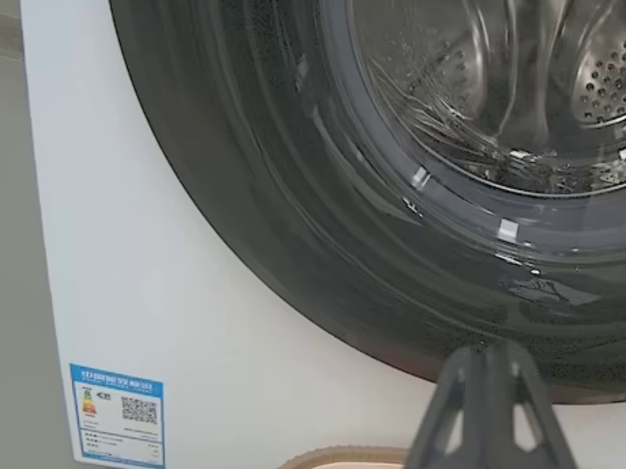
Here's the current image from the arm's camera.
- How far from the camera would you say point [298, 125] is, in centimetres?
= 37.2
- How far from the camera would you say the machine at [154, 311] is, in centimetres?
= 47.9
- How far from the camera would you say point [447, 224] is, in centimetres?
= 40.2
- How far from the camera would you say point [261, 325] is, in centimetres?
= 46.9
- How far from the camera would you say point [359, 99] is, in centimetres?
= 38.6
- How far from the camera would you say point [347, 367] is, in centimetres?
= 47.6
